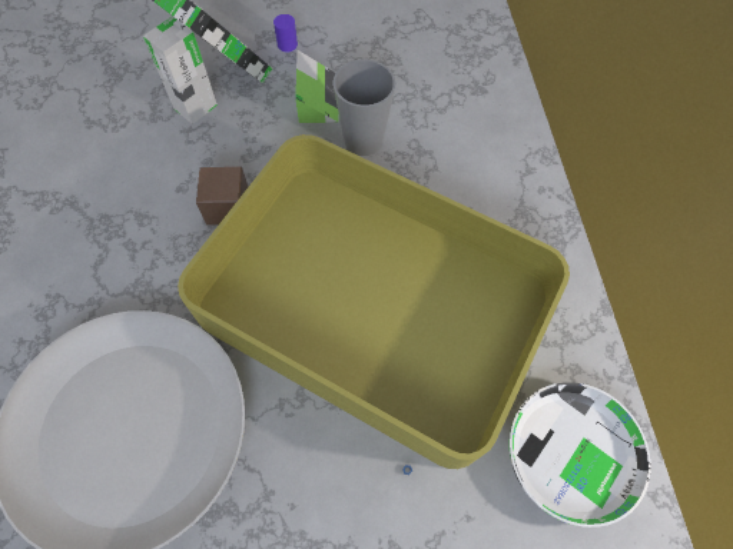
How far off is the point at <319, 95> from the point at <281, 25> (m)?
0.134
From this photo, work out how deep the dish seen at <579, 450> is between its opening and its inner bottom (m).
0.022
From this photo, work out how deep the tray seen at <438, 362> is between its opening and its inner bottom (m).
0.073
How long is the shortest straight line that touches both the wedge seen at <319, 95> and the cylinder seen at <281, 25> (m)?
0.052
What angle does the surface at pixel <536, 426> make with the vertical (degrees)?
90
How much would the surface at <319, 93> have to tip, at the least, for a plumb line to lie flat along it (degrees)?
49
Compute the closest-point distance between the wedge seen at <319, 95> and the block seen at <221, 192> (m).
0.134
